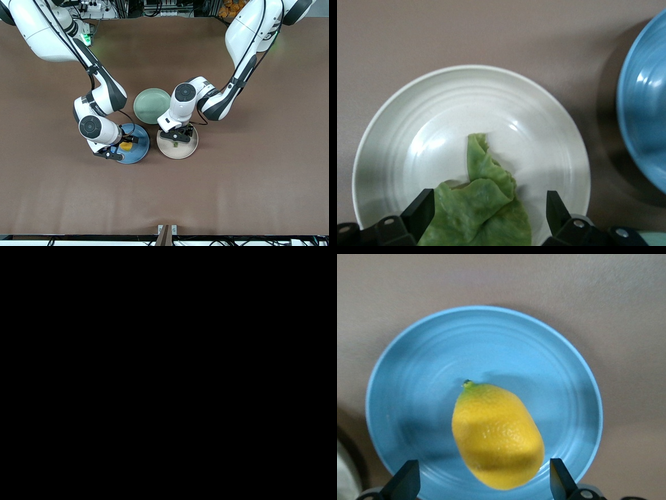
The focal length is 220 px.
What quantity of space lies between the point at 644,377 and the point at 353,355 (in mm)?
263

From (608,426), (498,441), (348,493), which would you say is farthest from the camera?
(348,493)

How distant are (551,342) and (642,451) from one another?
0.147 meters

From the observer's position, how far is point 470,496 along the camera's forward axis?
0.226 m

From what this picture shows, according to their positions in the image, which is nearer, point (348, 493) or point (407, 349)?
point (407, 349)

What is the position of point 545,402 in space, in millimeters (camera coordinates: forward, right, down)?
(196, 38, 23)

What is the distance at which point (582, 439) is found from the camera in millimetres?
193

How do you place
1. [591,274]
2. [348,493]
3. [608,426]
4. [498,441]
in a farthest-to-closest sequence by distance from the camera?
1. [348,493]
2. [608,426]
3. [591,274]
4. [498,441]

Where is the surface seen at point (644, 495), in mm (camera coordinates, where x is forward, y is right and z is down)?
(227, 148, 123)

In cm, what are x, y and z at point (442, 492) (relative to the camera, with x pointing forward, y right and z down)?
(22.5, -6.2, 12.1)

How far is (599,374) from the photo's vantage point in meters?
0.194

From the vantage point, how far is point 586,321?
182 mm

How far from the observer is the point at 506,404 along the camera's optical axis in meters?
0.160

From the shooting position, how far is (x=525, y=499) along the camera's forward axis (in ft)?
0.710

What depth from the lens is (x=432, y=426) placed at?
0.693 ft

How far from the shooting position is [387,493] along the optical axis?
11.1cm

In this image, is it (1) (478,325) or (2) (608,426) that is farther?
(2) (608,426)

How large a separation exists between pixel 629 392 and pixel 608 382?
0.071 ft

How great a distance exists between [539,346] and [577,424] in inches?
3.01

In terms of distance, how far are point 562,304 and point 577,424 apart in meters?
0.103

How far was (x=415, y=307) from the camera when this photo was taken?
18.7cm

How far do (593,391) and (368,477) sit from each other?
255 millimetres

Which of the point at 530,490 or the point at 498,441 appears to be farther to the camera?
the point at 530,490
